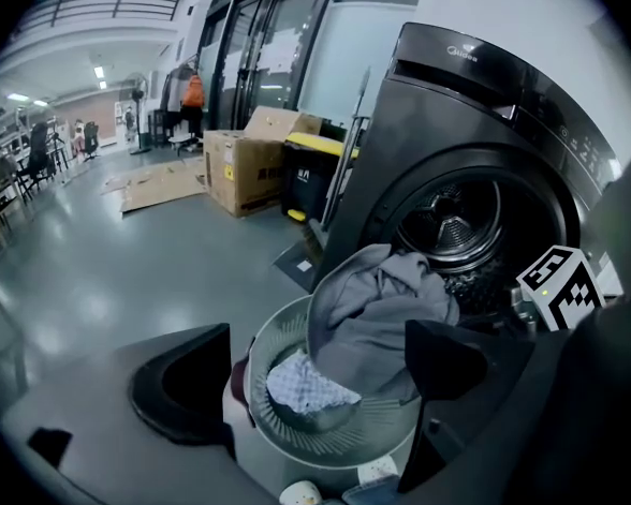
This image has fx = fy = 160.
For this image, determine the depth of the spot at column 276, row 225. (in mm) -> about 1007 mm
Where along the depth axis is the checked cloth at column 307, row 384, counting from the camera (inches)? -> about 14.7 in
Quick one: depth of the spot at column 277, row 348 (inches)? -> about 16.6 in
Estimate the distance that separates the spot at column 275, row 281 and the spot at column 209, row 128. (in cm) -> about 275.4 cm
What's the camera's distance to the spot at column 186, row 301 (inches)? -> about 20.1 in
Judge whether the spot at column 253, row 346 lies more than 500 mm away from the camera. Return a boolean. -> false
